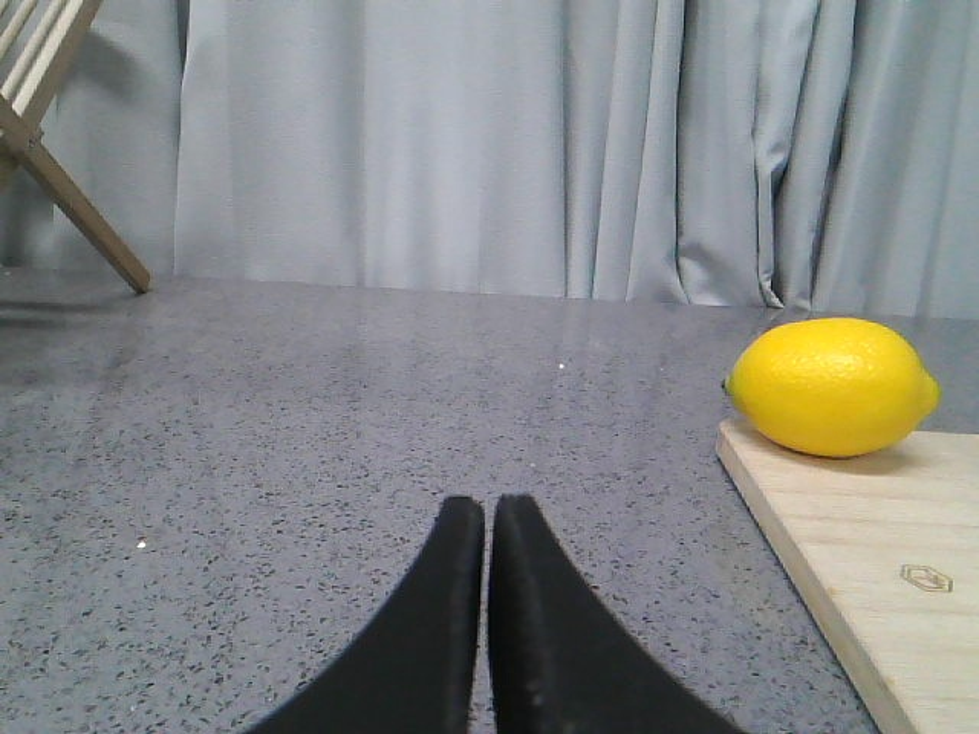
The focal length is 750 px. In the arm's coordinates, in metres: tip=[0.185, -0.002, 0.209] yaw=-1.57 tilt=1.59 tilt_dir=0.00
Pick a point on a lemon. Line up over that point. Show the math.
Lemon: pixel (829, 387)
Going straight down, the gripper lands: below the image
Error right in the image: about 0.160 m
Error up in the image: about 0.211 m
Image right, in the arm's axes = (cos(yaw), sin(yaw)) = (cos(-1.57), sin(-1.57)) = (0.001, -1.000)
Image up, in the arm's axes = (-sin(yaw), cos(yaw)) = (1.000, 0.001)
Move = error right * image right + error up * image up = 0.160 * (0.001, -1.000) + 0.211 * (1.000, 0.001) = (0.211, -0.160) m
Target = tip + move = (0.185, -0.002) + (0.211, -0.160) = (0.396, -0.162) m
Distance to move = sqrt(0.211^2 + (-0.160)^2) = 0.265 m
Lined up already (within 0.02 m)? 0.265 >= 0.02, so no
